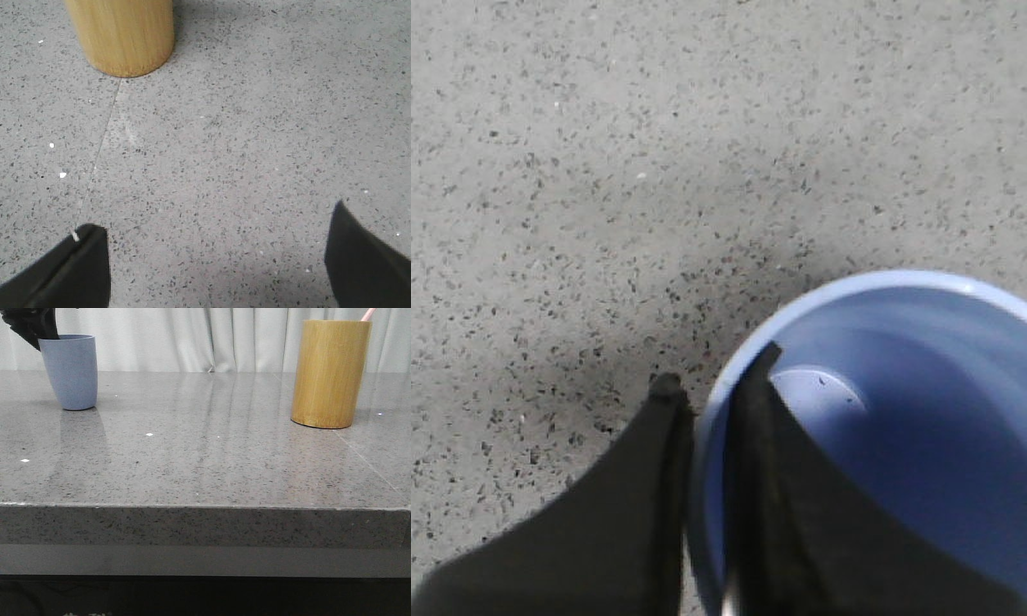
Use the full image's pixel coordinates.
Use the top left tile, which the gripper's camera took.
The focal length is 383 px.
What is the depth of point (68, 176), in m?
0.28
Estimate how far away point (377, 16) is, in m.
0.36
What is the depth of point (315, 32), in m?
0.35
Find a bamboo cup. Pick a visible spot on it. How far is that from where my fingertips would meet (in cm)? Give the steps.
Where the fingertips would meet: pixel (217, 248), depth ≈ 11.7 cm
Bamboo cup: pixel (118, 16), depth ≈ 26.6 cm
Forward = object depth − fingertip depth = 26.6 − 11.7 = 14.9 cm
Right of the fingertips ≈ -6.5 cm
Down from the fingertips ≈ -12.0 cm
Total distance = √(forward² + right² + down²) = √(14.9² + (-6.5)² + (-12.0)²) = 20.2 cm
